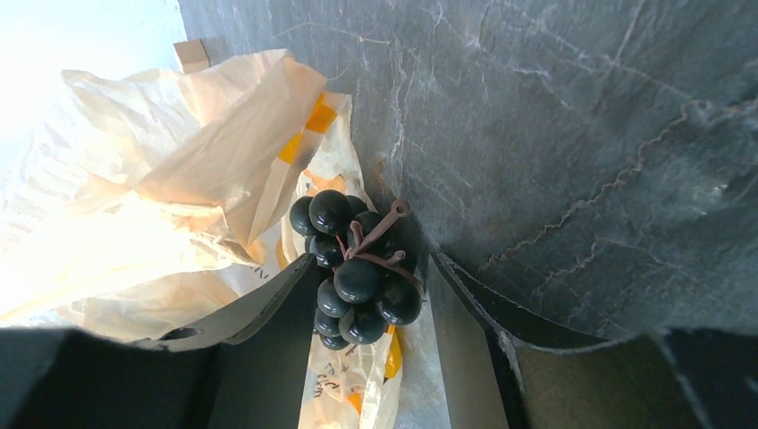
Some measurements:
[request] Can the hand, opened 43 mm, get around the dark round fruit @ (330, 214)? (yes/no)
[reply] Yes
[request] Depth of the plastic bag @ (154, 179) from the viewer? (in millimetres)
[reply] Around 120 mm
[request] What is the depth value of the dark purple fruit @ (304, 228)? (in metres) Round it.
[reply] Around 0.18 m
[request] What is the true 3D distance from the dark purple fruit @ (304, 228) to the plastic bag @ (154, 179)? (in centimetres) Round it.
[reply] Around 7 cm
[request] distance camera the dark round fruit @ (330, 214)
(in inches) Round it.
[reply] Around 7 in
